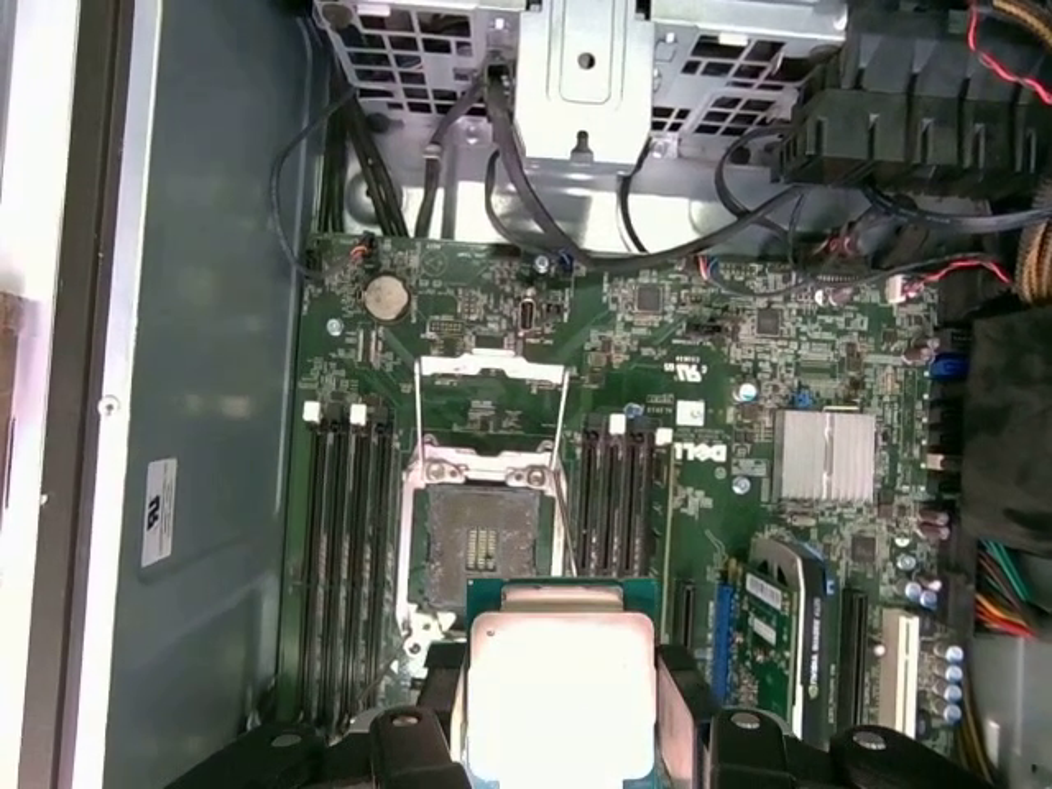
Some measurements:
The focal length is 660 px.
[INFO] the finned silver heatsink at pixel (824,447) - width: 46 millimetres
